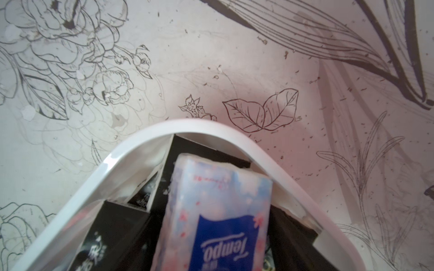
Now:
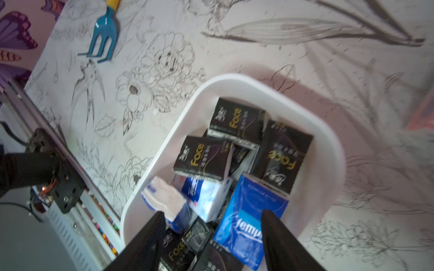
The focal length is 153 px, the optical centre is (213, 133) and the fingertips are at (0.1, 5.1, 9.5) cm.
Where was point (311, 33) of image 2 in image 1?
[332, 47]
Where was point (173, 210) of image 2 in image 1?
out of view
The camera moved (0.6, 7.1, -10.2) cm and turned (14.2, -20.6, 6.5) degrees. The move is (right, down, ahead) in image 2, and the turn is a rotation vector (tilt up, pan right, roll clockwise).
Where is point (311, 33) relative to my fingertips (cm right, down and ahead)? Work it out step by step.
Same point in image 1: (332, 47)
Lens distortion: small
Without the rotation = (332, 47) rotated by (-14.2, 20.6, -6.5) degrees = (415, 48)
Parallax in x = 415 - 311 = 104 px
Pixels from centre = 415 - 213 = 202 px
Depth = (focal length · move right - pixels from centre · move ahead) / parallax = (153 · 0.6 - 202 · (-10.2)) / 104 = (91.8 - (-2060.4)) / 104 = 2152.2 / 104 = 20.7 cm
Right of the camera ≈ 13.4 cm
Down from the camera ≈ -12.6 cm
From the fingertips = (right, down, depth) - fingertips = (13.4, -12.6, 20.7) - (0.1, 5.1, 9.5) = (13.3, -17.7, 11.2) cm
If I closed now, would that point be between the fingertips? no
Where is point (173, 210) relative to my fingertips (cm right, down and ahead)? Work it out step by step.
Same point in image 1: out of view, so can't triangulate
Depth ≈ 17.2 cm
Right of the camera ≈ -4.5 cm
Down from the camera ≈ 8.1 cm
From the fingertips = (right, down, depth) - fingertips = (-4.5, 8.1, 17.2) - (0.1, 5.1, 9.5) = (-4.6, 3.0, 7.7) cm
If I closed now, would that point be between the fingertips? no
